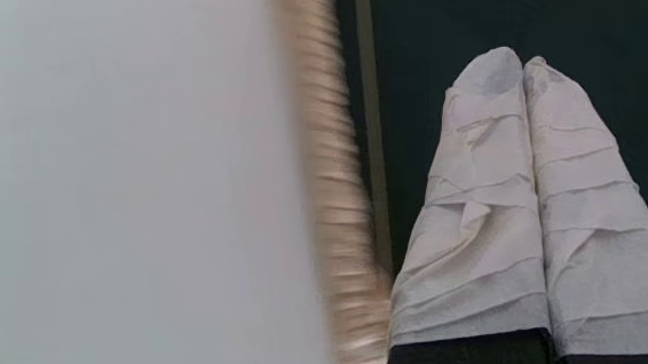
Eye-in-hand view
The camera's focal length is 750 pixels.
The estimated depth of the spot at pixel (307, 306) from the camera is 27.7 centimetres.
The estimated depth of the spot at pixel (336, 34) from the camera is 27.4 centimetres.
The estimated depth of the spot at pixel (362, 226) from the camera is 27.1 centimetres.
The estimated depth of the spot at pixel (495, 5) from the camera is 27.4 centimetres.
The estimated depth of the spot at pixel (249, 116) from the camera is 29.5 centimetres.
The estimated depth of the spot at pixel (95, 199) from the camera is 28.7 centimetres.
